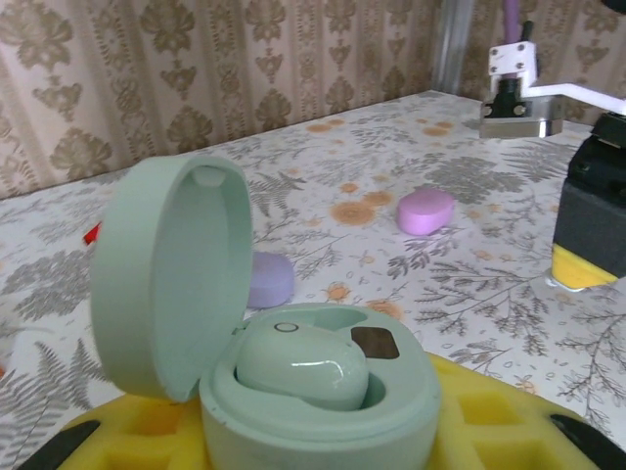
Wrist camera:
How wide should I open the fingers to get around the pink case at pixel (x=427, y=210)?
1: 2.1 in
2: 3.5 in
1: 2.1 in
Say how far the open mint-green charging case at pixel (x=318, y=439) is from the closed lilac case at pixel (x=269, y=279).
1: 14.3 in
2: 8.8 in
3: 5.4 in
2: 8.8 in
